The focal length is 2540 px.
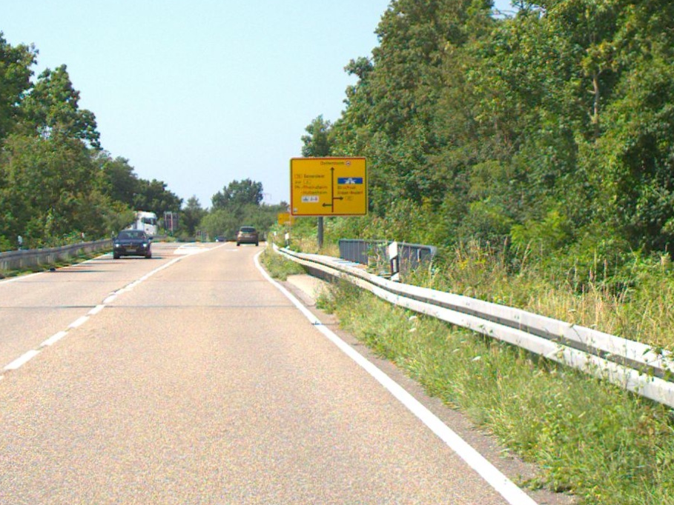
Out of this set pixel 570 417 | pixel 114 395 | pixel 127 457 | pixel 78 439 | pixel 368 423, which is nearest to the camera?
pixel 570 417

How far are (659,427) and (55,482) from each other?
3.88 meters

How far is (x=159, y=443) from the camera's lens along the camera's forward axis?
17078 millimetres

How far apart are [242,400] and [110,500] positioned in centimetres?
757

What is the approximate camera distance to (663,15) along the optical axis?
119 feet

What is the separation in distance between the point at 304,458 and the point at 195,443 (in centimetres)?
124

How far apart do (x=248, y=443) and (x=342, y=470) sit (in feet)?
6.11

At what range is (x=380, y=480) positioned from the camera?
14.8 meters

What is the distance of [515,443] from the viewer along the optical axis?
17.0m

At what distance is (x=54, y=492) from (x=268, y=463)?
202cm

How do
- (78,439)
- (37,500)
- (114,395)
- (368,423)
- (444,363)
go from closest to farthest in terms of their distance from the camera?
(37,500)
(78,439)
(368,423)
(114,395)
(444,363)

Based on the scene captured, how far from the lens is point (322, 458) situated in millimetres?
16092

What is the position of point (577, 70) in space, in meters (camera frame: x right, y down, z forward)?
(4.21, -3.16, 44.59)

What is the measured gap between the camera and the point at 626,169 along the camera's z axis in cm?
4068

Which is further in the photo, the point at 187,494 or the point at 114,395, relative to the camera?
the point at 114,395

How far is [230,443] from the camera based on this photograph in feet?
56.0

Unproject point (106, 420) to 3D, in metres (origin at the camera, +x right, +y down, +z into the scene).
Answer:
(-1.74, 1.27, 19.12)

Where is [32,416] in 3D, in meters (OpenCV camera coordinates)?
(-2.32, 1.25, 19.32)

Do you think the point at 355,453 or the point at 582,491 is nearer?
the point at 582,491

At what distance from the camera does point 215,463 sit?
623 inches

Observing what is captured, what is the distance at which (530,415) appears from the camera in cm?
1737

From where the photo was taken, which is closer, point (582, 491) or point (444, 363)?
point (582, 491)

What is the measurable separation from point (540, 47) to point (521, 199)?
29.3 m
